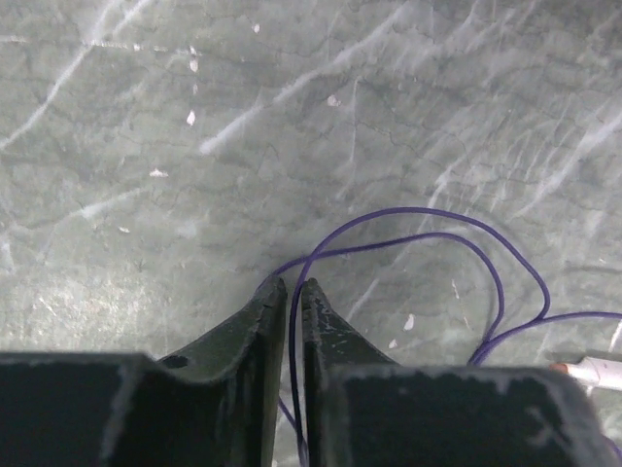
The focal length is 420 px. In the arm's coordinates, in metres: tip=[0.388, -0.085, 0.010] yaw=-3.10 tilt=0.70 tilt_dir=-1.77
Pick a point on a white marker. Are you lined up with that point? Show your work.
White marker: pixel (601, 374)
Spot straight below the gripper: (290, 281)
Error right in the picture ~ 0.134 m
Error up in the picture ~ -0.046 m
Picture right, in the arm's axes = (cos(yaw), sin(yaw)) = (cos(-3.10), sin(-3.10)) = (-0.999, -0.042)
Picture up, in the arm's axes = (-sin(yaw), cos(yaw)) = (0.042, -0.999)
Move = error right * picture right + error up * picture up = 0.134 * (-0.999, -0.042) + (-0.046) * (0.042, -0.999) = (-0.136, 0.040) m
New position = tip + move = (0.388, -0.085) + (-0.136, 0.040) = (0.252, -0.045) m
Length of the move = sqrt((-0.136)**2 + 0.040**2) = 0.142 m
Lined up (within 0.02 m)? 0.142 >= 0.02, so no
